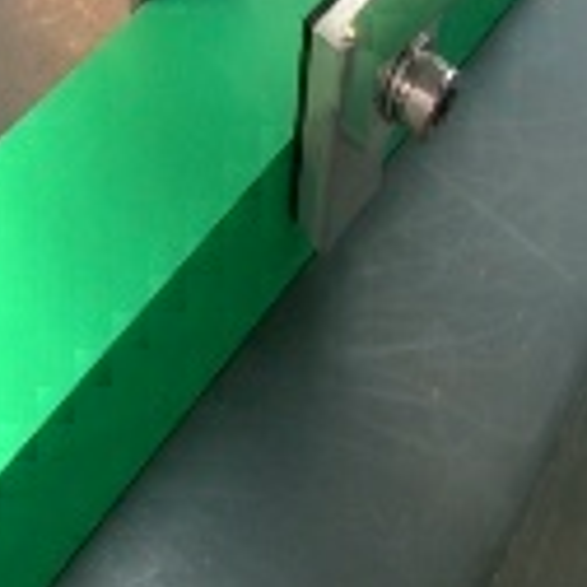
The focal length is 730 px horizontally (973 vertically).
The range offset of the surface at <519, 72> beyond the surface at <170, 235> is 5.7 centimetres.
The surface at <561, 361> sits deeper in the scene than the surface at <356, 104>, by 2.6 centimetres.
The image puts the surface at <95, 58> at a depth of 14.7 centimetres.
The estimated depth of the surface at <174, 491> from the camera is 13.4 centimetres.
The depth of the surface at <202, 454> is 13.8 centimetres.
Between the surface at <519, 72> and the surface at <170, 235>, the distance is 10.3 centimetres.
